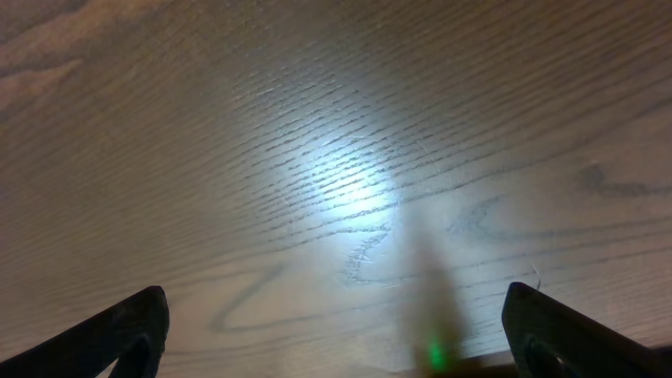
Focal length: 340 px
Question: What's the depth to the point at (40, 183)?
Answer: around 0.237 m

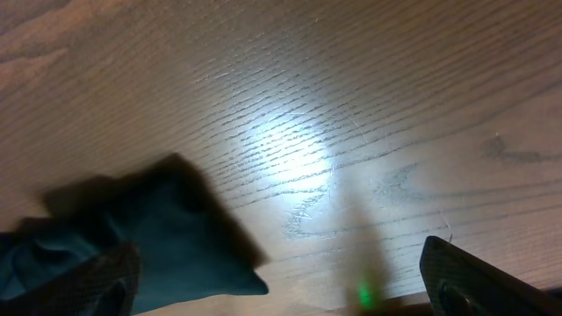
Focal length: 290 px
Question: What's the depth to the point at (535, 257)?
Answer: around 0.257 m

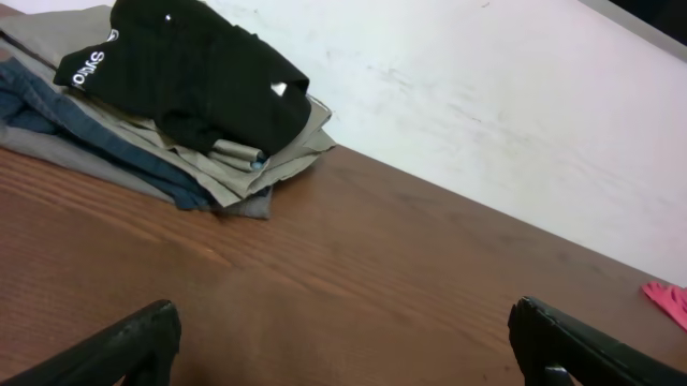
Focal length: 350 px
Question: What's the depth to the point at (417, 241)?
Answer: around 0.464 m

